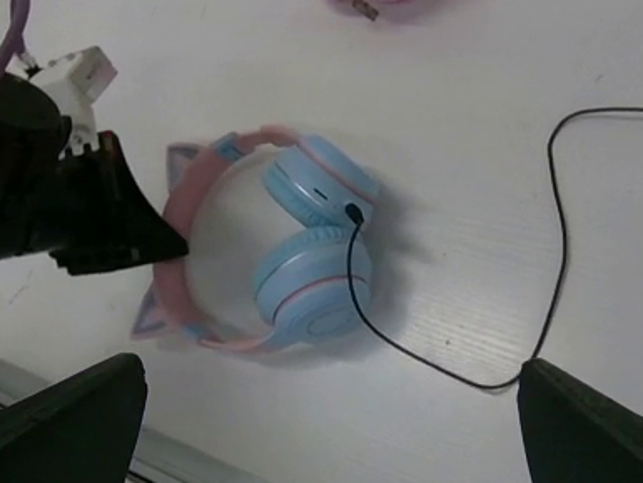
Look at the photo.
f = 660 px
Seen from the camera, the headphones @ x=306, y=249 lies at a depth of 433 millimetres.
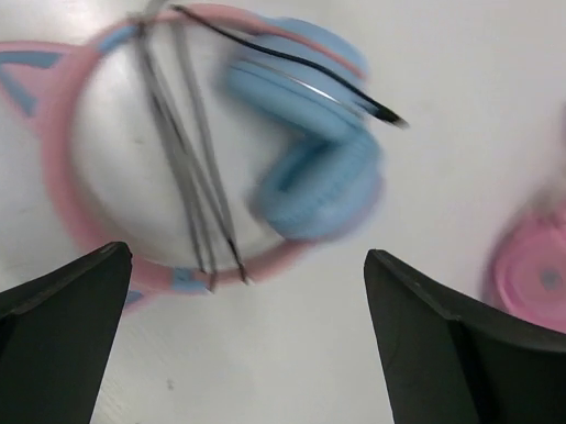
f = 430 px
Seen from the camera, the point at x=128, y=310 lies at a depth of 299 millimetres.
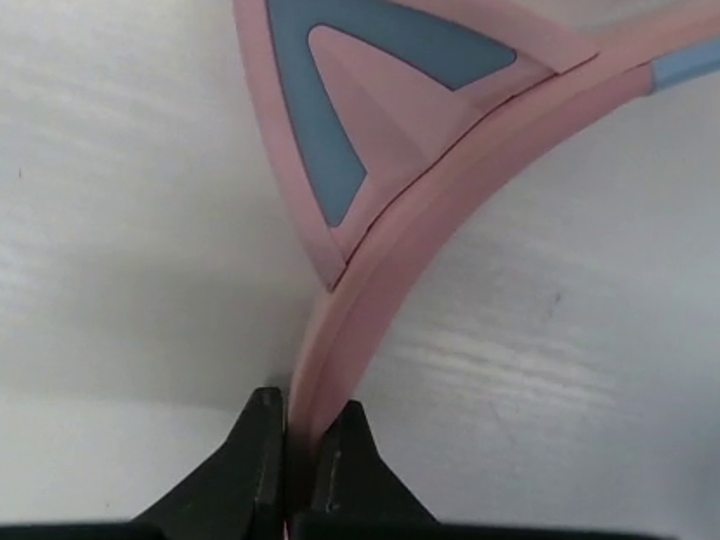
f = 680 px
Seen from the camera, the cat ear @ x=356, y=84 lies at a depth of 114 millimetres.
